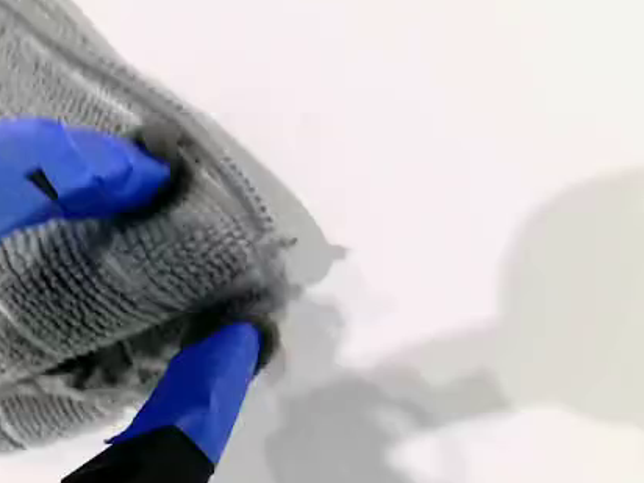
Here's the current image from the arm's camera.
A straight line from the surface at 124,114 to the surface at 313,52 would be 0.046 m long.
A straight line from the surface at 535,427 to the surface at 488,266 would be 0.039 m long.
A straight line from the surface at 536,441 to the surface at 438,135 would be 0.072 m long.
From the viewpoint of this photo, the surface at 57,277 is 0.161 m away.
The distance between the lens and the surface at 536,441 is 0.158 m.
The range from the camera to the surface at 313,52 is 0.147 m.
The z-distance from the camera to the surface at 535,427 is 0.157 m.
